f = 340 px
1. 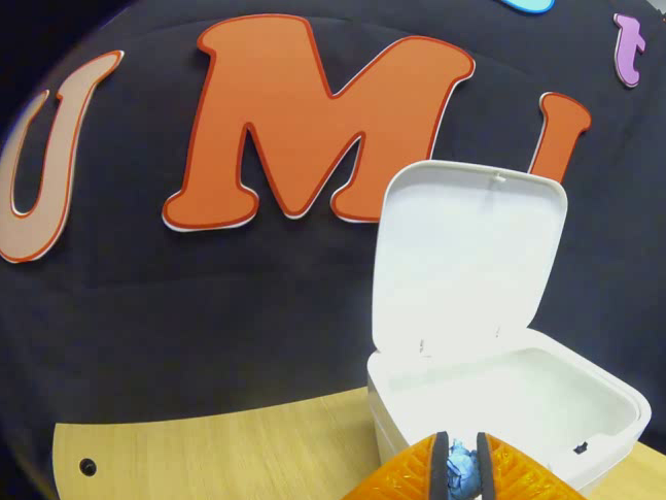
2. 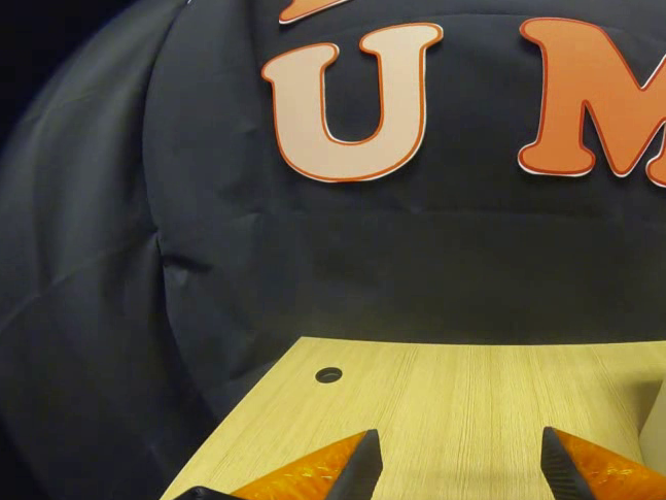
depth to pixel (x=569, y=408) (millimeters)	345
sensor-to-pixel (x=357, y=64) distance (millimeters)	450
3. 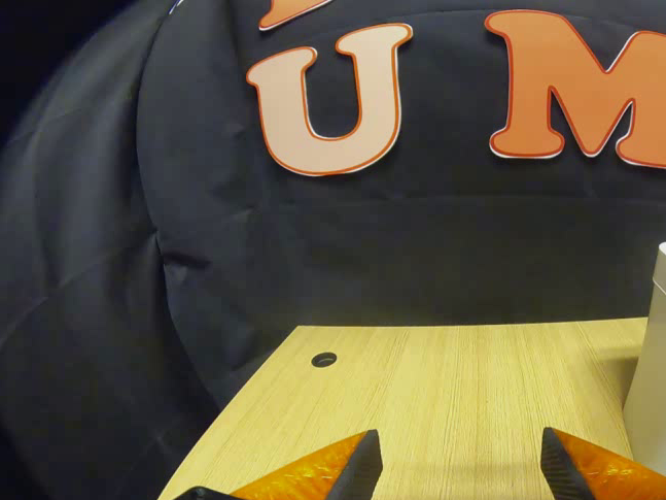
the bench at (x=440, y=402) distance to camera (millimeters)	437
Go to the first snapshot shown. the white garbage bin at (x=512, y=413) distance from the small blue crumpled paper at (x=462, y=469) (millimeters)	325
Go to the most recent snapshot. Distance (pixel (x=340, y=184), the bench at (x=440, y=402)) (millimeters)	439
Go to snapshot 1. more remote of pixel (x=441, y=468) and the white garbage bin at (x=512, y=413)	white garbage bin at (x=512, y=413)
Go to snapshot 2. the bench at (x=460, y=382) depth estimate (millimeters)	489
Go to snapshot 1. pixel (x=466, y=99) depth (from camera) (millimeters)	430
